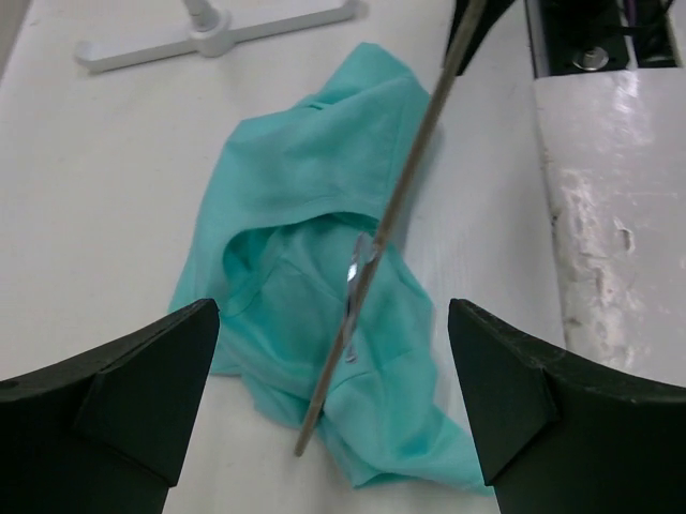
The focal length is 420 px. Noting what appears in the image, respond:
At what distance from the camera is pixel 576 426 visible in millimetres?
67

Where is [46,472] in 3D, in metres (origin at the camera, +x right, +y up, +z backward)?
(-0.048, -0.034, -0.067)

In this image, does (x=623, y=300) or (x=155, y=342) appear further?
(x=623, y=300)

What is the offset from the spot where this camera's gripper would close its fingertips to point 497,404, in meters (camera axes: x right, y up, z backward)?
(0.043, -0.018, 0.048)

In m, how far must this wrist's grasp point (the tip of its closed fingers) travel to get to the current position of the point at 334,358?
0.104

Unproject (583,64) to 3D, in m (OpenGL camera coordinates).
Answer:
(0.234, 0.195, -0.408)

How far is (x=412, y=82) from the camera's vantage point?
14.91 inches

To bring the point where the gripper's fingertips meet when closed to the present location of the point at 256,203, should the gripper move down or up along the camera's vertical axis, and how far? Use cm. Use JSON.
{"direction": "up", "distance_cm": 6.3}

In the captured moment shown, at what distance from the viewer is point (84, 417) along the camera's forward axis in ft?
0.247

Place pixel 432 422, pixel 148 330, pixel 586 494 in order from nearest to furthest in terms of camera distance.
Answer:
pixel 586 494 → pixel 148 330 → pixel 432 422

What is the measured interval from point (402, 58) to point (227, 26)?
0.216m

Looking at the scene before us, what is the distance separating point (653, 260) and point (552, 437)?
33.9 centimetres

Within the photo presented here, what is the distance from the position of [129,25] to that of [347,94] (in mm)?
388

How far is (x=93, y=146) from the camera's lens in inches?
20.04

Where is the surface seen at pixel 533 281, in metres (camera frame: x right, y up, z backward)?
(0.158, -0.015, -0.353)

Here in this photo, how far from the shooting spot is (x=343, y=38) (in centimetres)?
48.4

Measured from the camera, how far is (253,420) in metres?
0.362

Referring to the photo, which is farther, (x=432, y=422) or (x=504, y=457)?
(x=432, y=422)

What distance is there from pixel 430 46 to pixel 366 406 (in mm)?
382

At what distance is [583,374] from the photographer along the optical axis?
0.078m

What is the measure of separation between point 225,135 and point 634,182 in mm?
409

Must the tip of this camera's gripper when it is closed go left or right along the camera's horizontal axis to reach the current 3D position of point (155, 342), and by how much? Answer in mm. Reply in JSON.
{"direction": "left", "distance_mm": 41}

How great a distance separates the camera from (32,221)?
0.489 meters

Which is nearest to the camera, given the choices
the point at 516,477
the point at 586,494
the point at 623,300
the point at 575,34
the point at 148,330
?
the point at 586,494

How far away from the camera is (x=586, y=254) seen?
34.9 centimetres

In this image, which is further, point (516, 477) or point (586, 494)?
point (516, 477)

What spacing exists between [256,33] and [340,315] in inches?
15.04
